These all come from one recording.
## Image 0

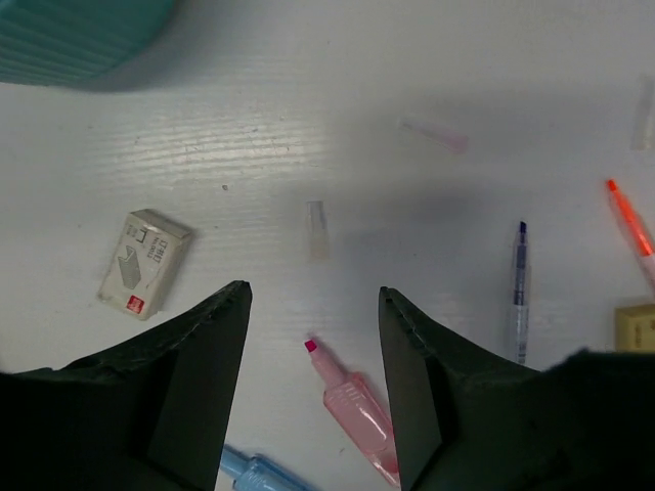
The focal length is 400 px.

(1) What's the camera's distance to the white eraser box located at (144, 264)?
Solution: 21.4 centimeters.
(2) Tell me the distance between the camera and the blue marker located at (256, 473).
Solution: 25.1 centimeters.
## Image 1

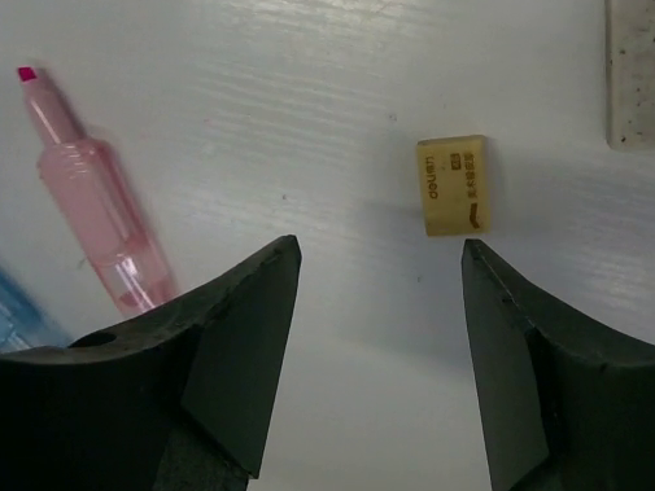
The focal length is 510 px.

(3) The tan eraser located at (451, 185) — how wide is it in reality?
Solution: 2.2 centimeters.
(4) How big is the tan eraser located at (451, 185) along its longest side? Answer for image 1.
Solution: 3.3 centimeters.
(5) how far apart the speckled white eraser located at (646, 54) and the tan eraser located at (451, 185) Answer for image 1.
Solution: 7.1 centimeters.
